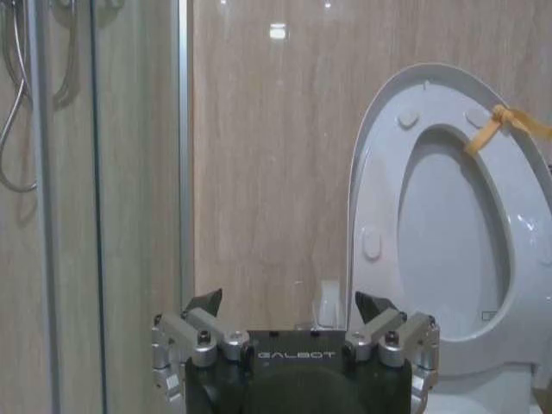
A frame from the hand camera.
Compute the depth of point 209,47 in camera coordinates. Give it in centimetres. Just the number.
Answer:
81.3
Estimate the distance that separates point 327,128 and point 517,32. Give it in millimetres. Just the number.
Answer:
560
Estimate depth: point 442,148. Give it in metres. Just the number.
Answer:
0.534
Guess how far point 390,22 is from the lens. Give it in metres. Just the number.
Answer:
0.787
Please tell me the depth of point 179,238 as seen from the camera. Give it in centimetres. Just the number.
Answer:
81.2
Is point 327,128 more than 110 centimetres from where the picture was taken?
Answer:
No
